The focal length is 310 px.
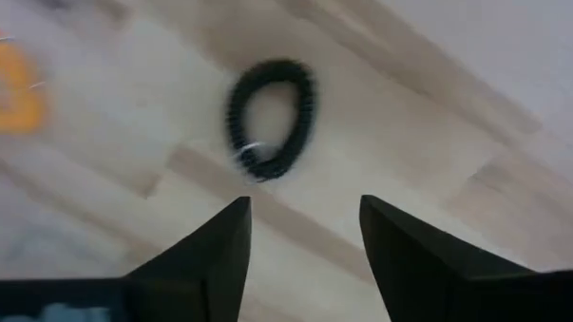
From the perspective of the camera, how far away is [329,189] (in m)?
0.160

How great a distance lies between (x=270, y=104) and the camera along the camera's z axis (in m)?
0.145

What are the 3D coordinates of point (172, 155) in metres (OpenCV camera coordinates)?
(-0.060, -0.003, 0.162)

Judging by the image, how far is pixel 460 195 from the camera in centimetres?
15.4

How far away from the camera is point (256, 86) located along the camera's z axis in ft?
0.466

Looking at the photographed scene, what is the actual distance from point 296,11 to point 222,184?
0.092 m

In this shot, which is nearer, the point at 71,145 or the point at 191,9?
the point at 191,9

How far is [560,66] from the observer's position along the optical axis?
0.413 ft

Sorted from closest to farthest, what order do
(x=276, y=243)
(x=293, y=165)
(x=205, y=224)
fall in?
(x=205, y=224) < (x=293, y=165) < (x=276, y=243)

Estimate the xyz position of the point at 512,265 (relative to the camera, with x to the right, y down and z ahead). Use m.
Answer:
(0.045, 0.021, 0.062)

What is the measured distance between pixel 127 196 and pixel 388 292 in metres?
0.150

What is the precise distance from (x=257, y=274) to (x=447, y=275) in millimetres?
145

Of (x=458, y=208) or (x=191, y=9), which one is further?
(x=458, y=208)

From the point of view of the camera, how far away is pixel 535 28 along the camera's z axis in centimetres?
12.1

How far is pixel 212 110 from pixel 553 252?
190mm

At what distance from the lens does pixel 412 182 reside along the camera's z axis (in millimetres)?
154

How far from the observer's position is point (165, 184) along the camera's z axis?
17.0 centimetres

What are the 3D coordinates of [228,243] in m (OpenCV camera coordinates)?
(-0.014, 0.019, 0.072)

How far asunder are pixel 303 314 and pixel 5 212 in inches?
7.90

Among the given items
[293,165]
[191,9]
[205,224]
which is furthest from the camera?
[293,165]

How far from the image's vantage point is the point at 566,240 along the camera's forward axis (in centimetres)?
15.8

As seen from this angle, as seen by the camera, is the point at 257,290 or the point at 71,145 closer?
the point at 71,145

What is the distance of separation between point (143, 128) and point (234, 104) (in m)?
0.051
